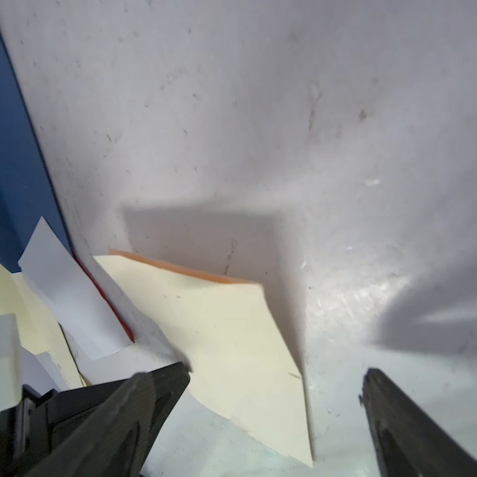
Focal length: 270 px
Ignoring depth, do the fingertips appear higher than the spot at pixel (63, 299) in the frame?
no
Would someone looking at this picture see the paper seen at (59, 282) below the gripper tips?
no
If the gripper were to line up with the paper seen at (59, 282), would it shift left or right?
left
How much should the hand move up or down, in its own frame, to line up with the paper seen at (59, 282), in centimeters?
7.6 cm down
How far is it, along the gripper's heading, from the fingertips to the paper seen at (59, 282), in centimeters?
15.9 cm
